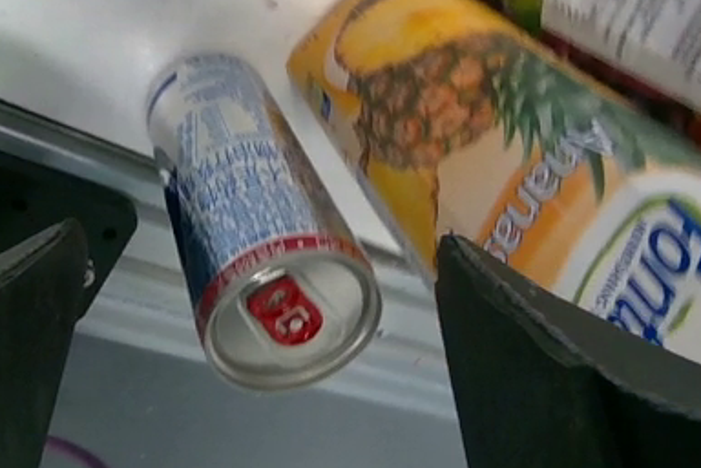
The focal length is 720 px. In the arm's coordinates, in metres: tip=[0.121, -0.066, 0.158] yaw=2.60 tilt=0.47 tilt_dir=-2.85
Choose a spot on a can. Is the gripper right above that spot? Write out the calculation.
Can: pixel (283, 293)
Where the gripper would land: (148, 8)
Error right in the image ≈ 0.013 m
Error up in the image ≈ -0.037 m
Image right, in the arm's axes = (cos(yaw), sin(yaw)) = (cos(2.60), sin(2.60)) = (-0.857, 0.516)
Image up, in the arm's axes = (-sin(yaw), cos(yaw)) = (-0.516, -0.857)
Move = error right × image right + error up × image up = 0.013 × (-0.857, 0.516) + (-0.037) × (-0.516, -0.857) = (0.008, 0.038) m
New position = tip + move = (0.121, -0.066) + (0.008, 0.038) = (0.129, -0.028) m
Length of the move = √(0.008² + 0.038²) = 0.039 m
Lined up (within 0.02 m)? 0.039 ≥ 0.02, so no
